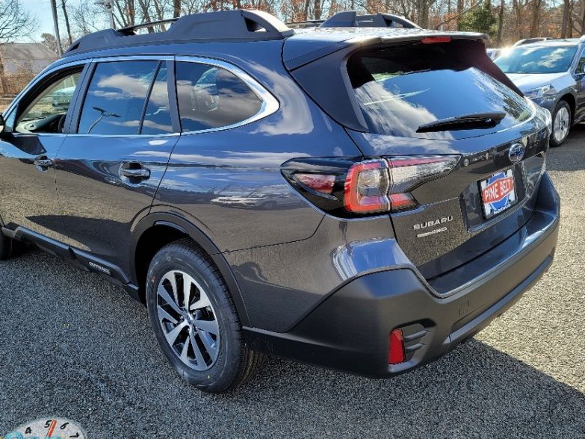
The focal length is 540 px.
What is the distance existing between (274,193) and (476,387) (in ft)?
5.01

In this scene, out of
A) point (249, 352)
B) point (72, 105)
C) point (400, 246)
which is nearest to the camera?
point (400, 246)

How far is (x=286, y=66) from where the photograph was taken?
237 cm

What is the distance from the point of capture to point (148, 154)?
2764 millimetres

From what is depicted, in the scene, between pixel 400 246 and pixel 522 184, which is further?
pixel 522 184

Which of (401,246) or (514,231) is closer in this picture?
(401,246)

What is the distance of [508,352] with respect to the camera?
10.2ft

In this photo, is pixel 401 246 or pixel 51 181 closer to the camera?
pixel 401 246

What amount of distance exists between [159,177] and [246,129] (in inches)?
22.7

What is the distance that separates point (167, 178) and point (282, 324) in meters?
0.93

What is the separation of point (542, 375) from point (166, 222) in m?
2.12

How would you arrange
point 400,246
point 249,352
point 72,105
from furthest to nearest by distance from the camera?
point 72,105, point 249,352, point 400,246

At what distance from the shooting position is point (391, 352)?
7.08ft

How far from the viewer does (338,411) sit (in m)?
2.67

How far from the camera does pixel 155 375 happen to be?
9.85 feet

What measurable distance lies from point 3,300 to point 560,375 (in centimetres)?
373

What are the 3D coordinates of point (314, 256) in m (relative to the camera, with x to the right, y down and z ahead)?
(0.09, 0.15, 2.15)

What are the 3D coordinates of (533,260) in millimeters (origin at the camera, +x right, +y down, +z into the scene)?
(1201, 204, 2749)

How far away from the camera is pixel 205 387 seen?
9.04 feet

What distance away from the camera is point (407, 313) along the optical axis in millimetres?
2111

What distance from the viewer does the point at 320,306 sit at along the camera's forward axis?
2.18 m

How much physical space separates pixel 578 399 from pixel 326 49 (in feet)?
6.81

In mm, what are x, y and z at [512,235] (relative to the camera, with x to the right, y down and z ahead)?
(1093, 80, 2727)
